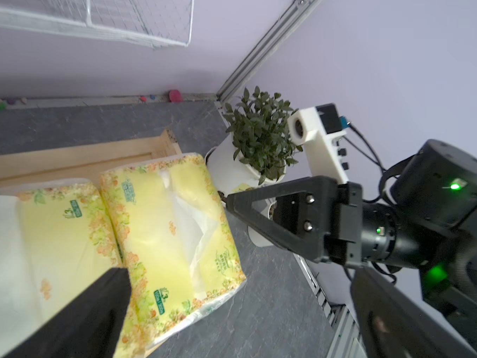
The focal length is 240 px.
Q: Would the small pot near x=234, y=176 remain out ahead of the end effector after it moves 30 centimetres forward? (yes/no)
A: Yes.
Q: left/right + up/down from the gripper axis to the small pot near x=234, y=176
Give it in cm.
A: Left by 0.3 centimetres, down by 20.3 centimetres.
